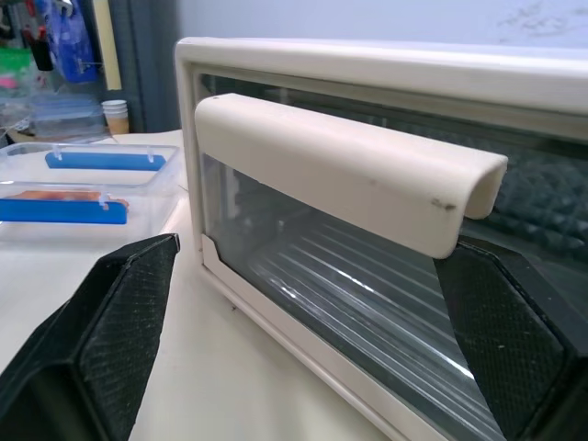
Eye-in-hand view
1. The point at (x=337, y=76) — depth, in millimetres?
150 mm
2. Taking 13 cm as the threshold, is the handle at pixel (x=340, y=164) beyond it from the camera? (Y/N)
N
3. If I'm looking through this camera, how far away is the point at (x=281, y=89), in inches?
7.3 in
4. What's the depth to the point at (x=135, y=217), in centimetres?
36.3 cm
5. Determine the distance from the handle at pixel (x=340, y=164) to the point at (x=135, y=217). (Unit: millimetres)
309 mm
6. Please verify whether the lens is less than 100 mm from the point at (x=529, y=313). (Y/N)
Y
